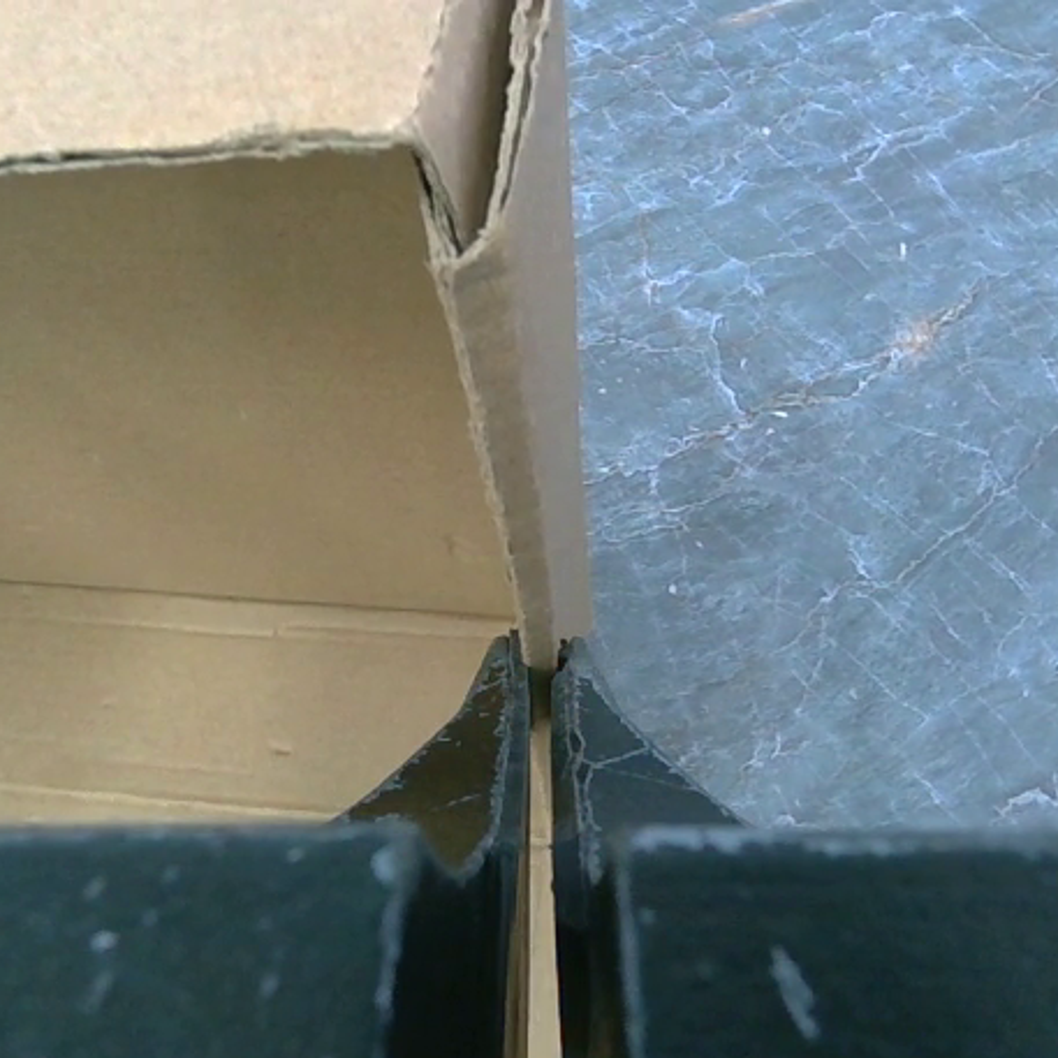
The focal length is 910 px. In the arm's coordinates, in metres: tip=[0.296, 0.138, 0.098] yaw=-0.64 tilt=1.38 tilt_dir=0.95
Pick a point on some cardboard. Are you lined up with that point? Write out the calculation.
Cardboard: pixel (197, 461)
Where the gripper would land, going straight down: (544, 660)
Gap right in the picture ≈ -0.073 m
Gap up in the picture ≈ 0.050 m
Picture right, in the arm's axes = (cos(yaw), sin(yaw)) = (cos(-0.64), sin(-0.64)) = (0.802, -0.597)
Picture up, in the arm's axes = (-sin(yaw), cos(yaw)) = (0.597, 0.802)
Move = gap right * picture right + gap up * picture up = -0.073 * (0.802, -0.597) + 0.050 * (0.597, 0.802) = (-0.029, 0.084) m
Target = tip + move = (0.296, 0.138) + (-0.029, 0.084) = (0.267, 0.222) m
Length of the move = sqrt((-0.029)^2 + 0.084^2) = 0.089 m
Lined up (within 0.02 m)? 0.089 >= 0.02, so no
